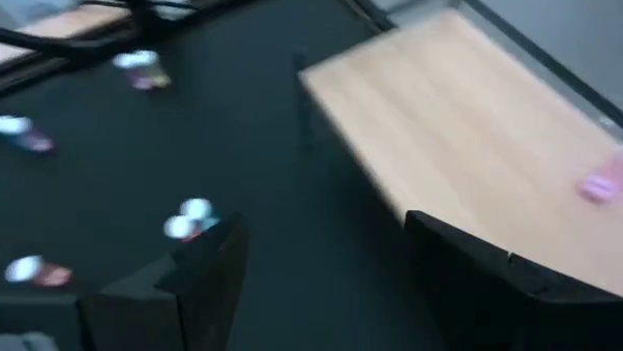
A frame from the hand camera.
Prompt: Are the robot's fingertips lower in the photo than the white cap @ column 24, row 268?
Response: no

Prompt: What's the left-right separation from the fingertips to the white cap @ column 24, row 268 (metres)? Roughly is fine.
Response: left by 0.32 metres

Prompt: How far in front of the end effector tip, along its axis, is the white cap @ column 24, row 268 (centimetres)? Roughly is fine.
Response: around 22 centimetres

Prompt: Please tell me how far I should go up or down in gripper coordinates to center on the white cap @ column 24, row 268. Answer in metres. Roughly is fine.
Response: down by 0.19 metres

